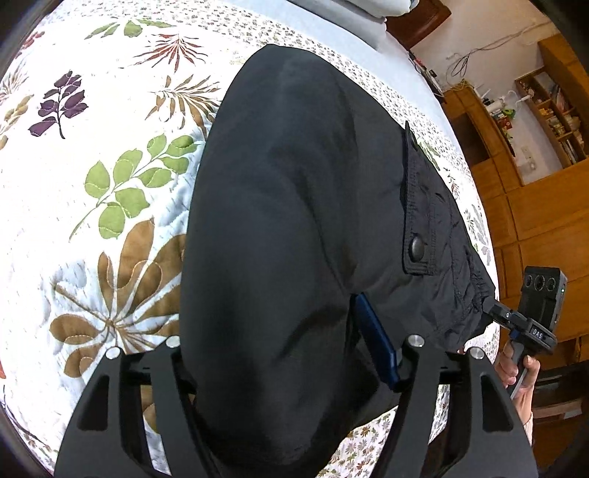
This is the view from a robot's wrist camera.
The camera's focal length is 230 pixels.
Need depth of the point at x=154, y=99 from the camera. About 14.5 centimeters
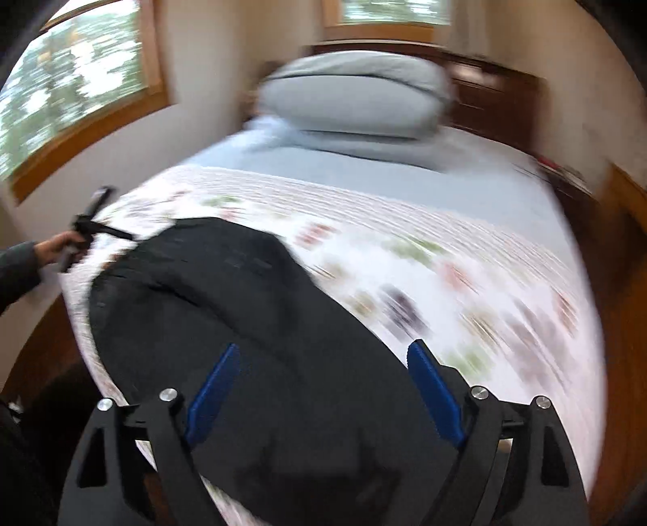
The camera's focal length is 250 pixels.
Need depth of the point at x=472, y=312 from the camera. About 37.9 centimeters
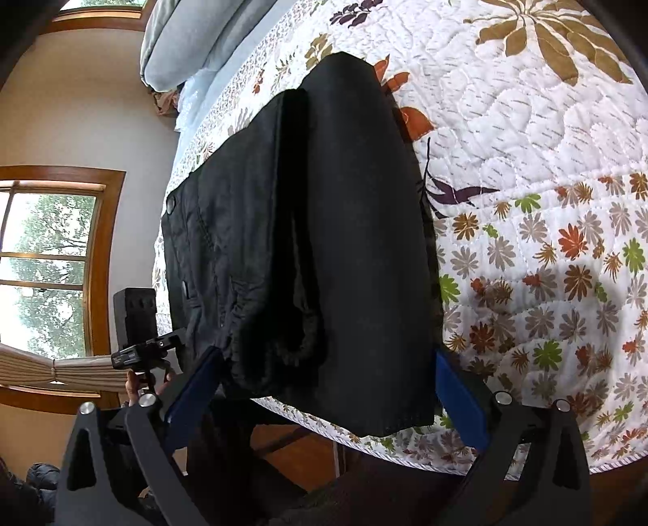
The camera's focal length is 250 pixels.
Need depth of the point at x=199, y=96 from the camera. About 83.4 centimeters
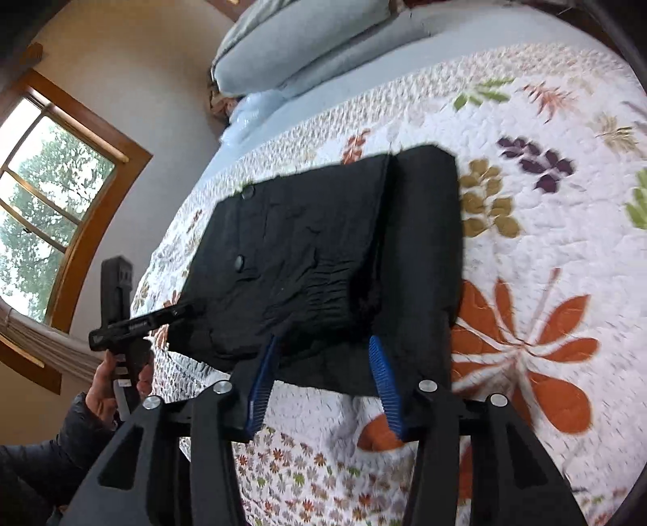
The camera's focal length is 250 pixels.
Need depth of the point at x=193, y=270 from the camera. About 32.7 centimeters
